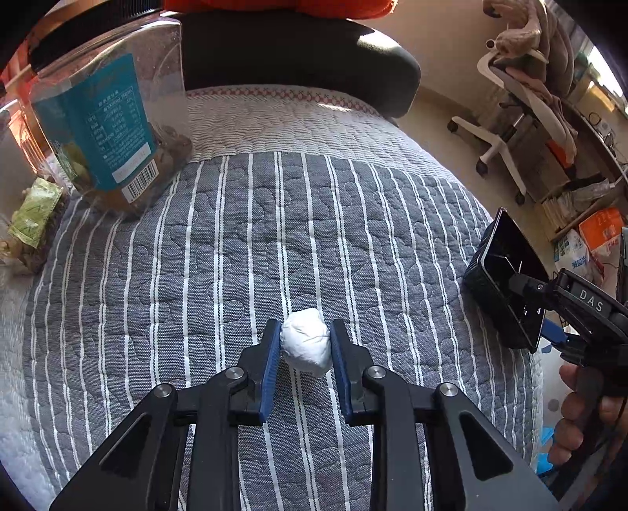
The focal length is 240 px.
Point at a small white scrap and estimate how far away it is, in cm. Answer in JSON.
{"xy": [306, 346], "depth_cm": 10.6}
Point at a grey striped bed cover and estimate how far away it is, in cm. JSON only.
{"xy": [304, 201], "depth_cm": 17.1}
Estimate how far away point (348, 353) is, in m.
0.09
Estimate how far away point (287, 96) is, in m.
0.24
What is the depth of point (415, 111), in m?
0.94
